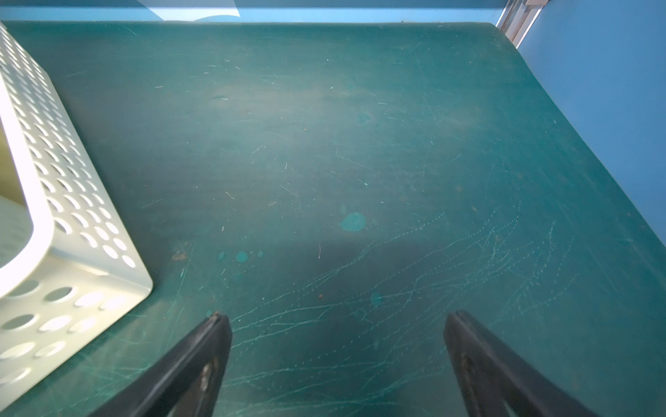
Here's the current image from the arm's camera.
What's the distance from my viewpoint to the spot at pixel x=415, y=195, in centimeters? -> Around 20.5 centimeters.
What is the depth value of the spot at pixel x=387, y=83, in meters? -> Around 0.285 meters.
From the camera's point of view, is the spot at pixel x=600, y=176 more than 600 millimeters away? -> No.
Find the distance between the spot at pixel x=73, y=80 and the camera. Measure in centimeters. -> Around 26.7 centimeters.
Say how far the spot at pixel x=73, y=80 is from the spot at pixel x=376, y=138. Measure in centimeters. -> Around 35.1 centimeters.
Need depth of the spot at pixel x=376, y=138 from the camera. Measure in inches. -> Around 9.3 inches.
